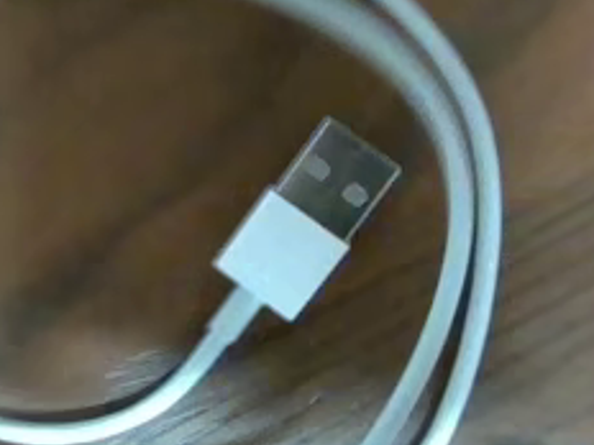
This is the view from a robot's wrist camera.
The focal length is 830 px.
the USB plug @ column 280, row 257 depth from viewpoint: 11 cm
